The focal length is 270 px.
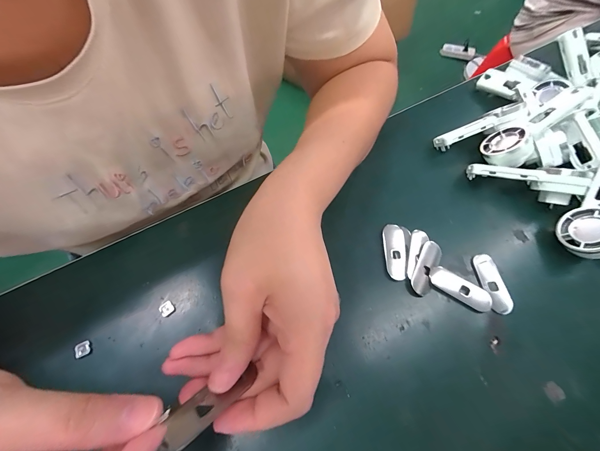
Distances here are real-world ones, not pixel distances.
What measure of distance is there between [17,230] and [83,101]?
0.362 feet

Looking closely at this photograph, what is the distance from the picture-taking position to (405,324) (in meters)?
0.216

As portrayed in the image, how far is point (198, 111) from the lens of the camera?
8.27 inches

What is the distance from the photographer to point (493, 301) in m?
0.219

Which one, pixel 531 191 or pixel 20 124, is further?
pixel 531 191

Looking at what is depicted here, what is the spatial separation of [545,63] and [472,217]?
0.210 meters

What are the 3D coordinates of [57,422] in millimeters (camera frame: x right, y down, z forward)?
(-89, 72, 99)

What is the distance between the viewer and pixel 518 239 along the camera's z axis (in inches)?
9.82

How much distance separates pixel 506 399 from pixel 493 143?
22.9 centimetres

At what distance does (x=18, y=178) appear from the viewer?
0.581 feet

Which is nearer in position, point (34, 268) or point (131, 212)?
point (131, 212)

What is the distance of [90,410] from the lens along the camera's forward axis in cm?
10.5

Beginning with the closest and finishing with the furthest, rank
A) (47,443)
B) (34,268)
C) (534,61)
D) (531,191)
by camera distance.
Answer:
1. (47,443)
2. (531,191)
3. (534,61)
4. (34,268)

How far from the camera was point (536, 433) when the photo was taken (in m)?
0.180

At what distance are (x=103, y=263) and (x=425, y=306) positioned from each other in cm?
34.4

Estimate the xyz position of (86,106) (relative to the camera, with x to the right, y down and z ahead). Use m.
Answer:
(-0.127, -0.070, 0.161)

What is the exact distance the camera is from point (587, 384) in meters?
0.195

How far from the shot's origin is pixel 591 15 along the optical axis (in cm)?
61.0

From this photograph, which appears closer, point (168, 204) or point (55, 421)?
point (55, 421)

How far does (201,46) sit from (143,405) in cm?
20.9

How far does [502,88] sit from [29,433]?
18.21 inches

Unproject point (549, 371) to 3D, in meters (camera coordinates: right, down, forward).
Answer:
(0.183, 0.107, 0.199)

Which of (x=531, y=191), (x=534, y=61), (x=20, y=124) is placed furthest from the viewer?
(x=534, y=61)
